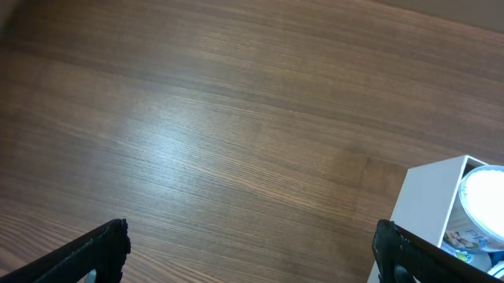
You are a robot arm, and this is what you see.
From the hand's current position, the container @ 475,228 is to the right.
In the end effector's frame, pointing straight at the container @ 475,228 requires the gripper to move down.
